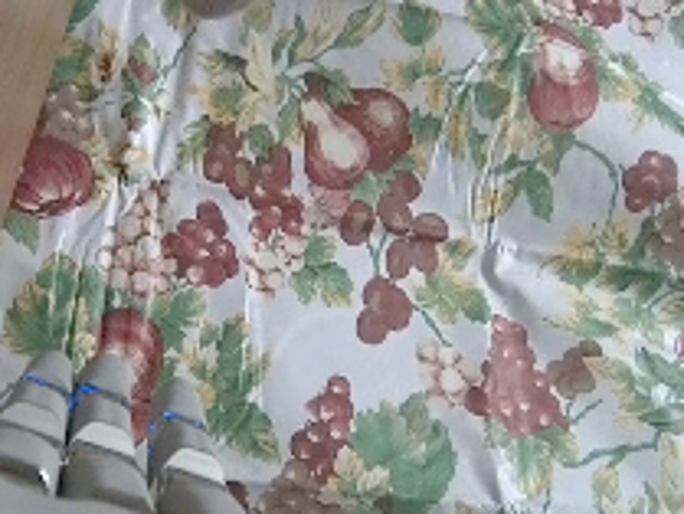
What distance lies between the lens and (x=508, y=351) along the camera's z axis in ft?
1.949

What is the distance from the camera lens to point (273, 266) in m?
0.554

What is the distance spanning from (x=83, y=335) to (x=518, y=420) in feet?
1.082

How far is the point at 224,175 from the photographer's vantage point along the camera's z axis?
1.847 ft

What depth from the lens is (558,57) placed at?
0.620 m

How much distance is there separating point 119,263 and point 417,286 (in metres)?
0.235

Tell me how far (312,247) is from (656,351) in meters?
0.291

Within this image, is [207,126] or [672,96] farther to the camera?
[672,96]

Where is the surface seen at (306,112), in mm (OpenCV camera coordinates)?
(-33, -104, 588)

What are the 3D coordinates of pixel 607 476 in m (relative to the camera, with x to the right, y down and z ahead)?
(0.192, 0.154, 0.569)

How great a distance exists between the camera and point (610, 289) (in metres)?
0.639

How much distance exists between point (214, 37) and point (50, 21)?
0.134 metres

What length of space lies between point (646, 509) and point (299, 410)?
0.878 feet

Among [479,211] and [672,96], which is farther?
[672,96]

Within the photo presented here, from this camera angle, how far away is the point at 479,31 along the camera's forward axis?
605 millimetres

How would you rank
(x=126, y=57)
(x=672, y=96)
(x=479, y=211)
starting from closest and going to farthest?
(x=126, y=57), (x=479, y=211), (x=672, y=96)

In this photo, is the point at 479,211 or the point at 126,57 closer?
the point at 126,57

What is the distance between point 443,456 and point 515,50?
0.976 feet

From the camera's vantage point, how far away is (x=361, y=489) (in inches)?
19.79

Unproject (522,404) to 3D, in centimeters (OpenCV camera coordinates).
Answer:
(13.3, 10.7, 57.7)

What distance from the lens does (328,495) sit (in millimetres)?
501

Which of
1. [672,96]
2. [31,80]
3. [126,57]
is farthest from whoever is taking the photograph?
[672,96]

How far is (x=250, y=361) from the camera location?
0.519 meters
